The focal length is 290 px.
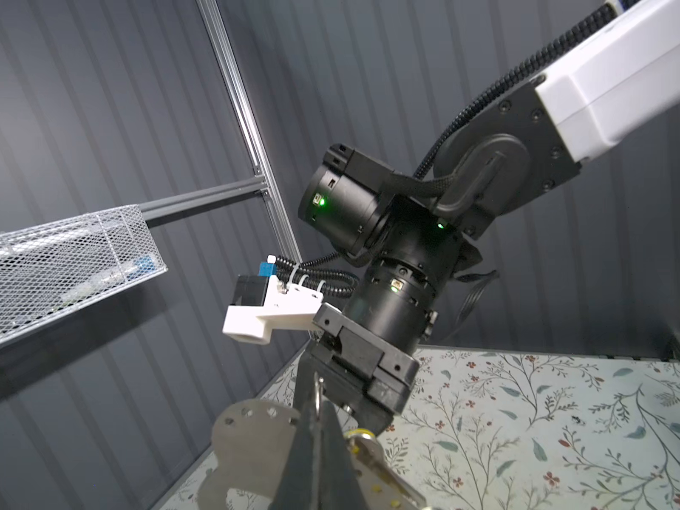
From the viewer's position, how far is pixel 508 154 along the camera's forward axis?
17.1cm

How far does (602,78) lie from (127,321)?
0.648 meters

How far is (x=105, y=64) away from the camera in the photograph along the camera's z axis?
50.2 cm

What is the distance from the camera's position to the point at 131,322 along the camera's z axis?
49.3cm

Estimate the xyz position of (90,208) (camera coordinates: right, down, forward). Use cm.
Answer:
(-43.2, -7.4, 46.0)

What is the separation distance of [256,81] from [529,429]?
2.798 feet

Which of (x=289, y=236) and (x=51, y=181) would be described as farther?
(x=289, y=236)

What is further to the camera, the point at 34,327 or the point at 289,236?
the point at 289,236

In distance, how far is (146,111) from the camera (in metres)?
0.557

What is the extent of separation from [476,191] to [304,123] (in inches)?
23.70

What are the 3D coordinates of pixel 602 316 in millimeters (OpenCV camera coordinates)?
(457, 102, 542)

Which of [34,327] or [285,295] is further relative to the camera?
[34,327]

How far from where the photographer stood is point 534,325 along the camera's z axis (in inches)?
23.61

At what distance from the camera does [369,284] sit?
21.1 centimetres

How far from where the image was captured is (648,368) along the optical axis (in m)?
0.459

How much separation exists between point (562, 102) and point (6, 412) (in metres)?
0.674

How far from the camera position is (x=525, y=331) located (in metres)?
0.611

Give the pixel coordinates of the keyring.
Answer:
(364, 435)
